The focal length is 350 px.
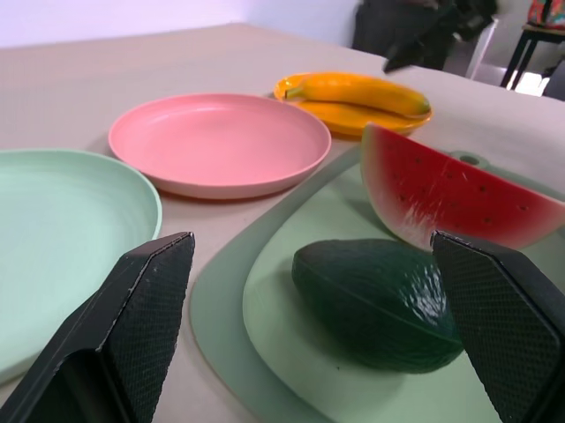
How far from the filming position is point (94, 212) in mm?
229

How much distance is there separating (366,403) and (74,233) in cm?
19.1

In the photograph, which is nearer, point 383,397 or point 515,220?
point 383,397

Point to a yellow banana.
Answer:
[357,91]

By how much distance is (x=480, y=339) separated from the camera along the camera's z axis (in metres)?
0.078

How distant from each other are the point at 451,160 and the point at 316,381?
15.5cm

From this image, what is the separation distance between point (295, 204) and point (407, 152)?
3.41 inches

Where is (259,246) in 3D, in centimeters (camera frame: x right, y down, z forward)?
(-1.4, 2.1, 21.8)

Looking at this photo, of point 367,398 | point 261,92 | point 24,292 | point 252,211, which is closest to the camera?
point 367,398

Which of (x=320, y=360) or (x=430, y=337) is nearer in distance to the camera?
(x=430, y=337)

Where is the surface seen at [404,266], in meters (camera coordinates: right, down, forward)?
(0.048, 0.021, 0.137)

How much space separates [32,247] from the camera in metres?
0.205

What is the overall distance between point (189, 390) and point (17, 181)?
0.210m

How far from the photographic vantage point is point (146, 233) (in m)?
0.205

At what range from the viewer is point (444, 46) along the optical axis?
1.108 ft

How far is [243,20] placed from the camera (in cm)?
92.3

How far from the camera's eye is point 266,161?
1.019 feet

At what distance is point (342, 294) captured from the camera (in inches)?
5.47
